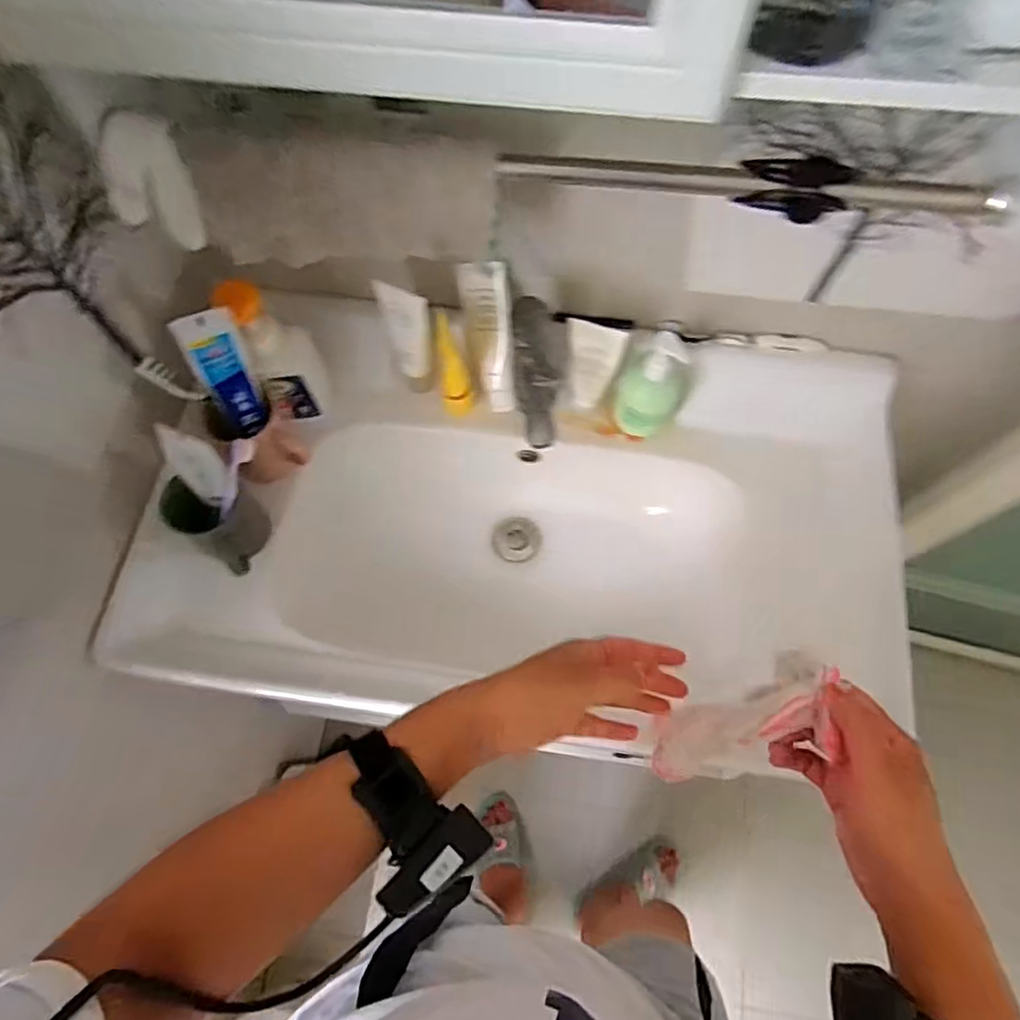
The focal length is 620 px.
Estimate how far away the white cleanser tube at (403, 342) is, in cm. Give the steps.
Edge pixels: (391, 284), (424, 391)
Real size ≈ 12.6 cm
Apparent size = √((424 − 391)² + (391 − 284)²) = 112 px
Depth = focal length × real size ÷ apparent size = 620 × 12.6 ÷ 112 = 69.8 cm
